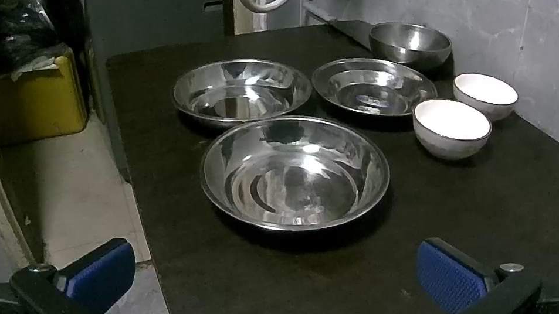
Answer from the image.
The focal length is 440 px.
To centre the yellow box near (37, 106) in view, should the wrist camera pan right or left?
Left
The white bowl near (497, 99) lands on which side, right or left, if the image is flipped side-to-side?
Left
If the white bowl near (497, 99) swapped spots with whatever lies at the centre of the frame, would the white bowl near (497, 99) head right or left?
Left
Which side of the yellow box near (37, 106) do I nudge, left or right, so it ends up farther from the middle of the image?
Right
